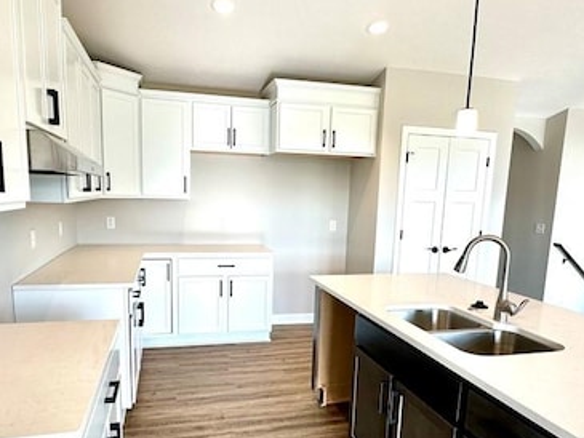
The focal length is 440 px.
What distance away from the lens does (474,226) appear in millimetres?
4453

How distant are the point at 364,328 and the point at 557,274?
15.0 ft

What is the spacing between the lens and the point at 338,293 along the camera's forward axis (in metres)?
2.48

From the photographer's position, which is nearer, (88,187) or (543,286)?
(88,187)

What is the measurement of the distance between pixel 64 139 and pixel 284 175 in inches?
112

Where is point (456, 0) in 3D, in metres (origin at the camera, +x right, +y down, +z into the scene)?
(1.18, -1.54, 3.38)

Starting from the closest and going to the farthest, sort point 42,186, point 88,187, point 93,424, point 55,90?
1. point 93,424
2. point 55,90
3. point 42,186
4. point 88,187

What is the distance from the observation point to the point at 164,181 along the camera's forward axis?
4133 mm

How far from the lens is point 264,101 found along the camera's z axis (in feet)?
14.4

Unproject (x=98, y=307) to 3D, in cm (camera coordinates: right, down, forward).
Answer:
(-116, 54, 255)

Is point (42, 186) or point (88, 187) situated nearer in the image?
point (42, 186)

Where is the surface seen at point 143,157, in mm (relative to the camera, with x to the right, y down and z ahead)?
(-1365, -538, 4059)

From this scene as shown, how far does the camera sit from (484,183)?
14.6 ft

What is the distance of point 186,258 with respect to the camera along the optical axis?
4.03m

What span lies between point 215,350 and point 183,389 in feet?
2.74

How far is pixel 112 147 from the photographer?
3.87 metres

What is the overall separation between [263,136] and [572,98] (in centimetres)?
352

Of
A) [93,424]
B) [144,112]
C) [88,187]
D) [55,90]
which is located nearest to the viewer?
[93,424]

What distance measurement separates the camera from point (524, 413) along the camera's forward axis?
1.14 metres

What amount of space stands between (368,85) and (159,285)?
2779mm

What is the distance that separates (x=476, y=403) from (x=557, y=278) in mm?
5163

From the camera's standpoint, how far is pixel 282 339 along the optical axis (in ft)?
14.4

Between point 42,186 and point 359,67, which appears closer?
point 42,186
